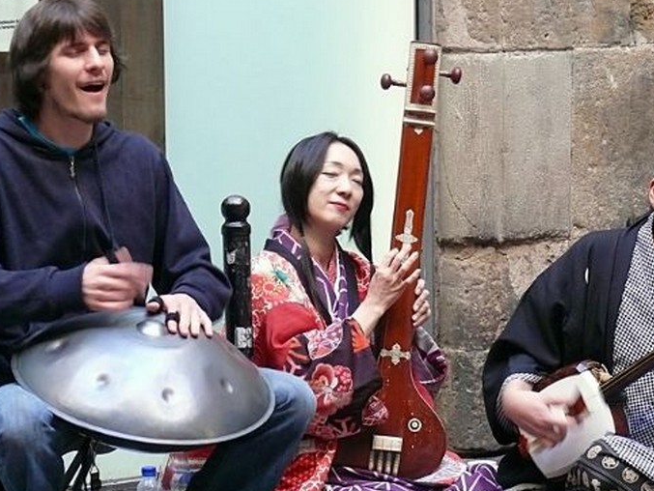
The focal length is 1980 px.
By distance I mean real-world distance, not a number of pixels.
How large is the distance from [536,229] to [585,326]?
91 centimetres

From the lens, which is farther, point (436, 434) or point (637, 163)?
point (637, 163)

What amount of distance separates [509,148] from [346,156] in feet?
3.35

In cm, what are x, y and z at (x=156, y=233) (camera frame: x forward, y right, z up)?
(473, -40, 3)

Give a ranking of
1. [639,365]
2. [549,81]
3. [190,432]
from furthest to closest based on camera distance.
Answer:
[549,81] > [639,365] > [190,432]

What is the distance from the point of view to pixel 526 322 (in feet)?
17.0

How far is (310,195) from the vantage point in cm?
503

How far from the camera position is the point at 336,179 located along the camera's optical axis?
5.02 metres

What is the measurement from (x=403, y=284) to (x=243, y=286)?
419 millimetres

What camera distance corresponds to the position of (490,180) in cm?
594

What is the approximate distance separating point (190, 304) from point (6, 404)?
18.1 inches

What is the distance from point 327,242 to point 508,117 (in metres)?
1.05

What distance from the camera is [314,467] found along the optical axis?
16.3 feet

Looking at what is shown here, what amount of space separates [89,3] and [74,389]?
3.10 feet

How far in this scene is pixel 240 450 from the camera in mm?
4520

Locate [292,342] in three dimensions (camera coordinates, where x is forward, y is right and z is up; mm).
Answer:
(4874, -85, -239)

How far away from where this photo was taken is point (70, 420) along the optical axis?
408 centimetres

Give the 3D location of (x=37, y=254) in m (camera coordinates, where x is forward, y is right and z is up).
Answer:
(4.51, -0.66, -0.02)

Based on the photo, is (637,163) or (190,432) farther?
(637,163)

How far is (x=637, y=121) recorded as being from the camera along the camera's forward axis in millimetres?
6053

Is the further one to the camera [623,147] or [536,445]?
[623,147]

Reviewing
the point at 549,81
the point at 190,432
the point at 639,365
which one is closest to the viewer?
the point at 190,432

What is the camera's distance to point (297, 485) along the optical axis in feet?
16.2
